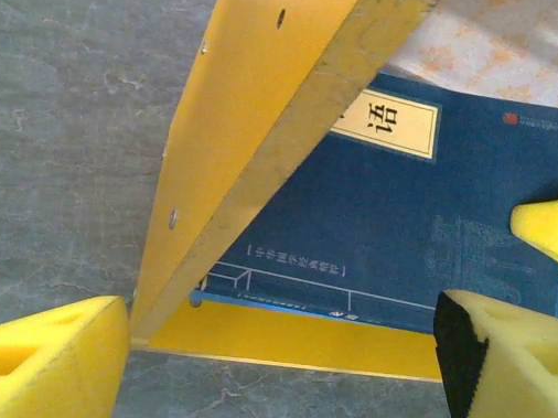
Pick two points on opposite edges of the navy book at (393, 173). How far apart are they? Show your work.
Physical span: about 13.2 cm
Endpoints: (370, 322), (408, 79)
Apparent span = sqrt((408 - 370)^2 + (322 - 79)^2) = 246 px
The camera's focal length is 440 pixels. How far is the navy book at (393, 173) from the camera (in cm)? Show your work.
Distance = focal length * physical span / apparent span = 440 * 13.2 / 246 = 23.6 cm
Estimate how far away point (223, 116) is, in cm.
16.1
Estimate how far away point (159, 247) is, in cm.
25.0
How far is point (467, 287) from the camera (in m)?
0.219
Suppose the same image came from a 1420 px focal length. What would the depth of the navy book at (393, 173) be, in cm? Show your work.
Distance = focal length * physical span / apparent span = 1420 * 13.2 / 246 = 76.2 cm
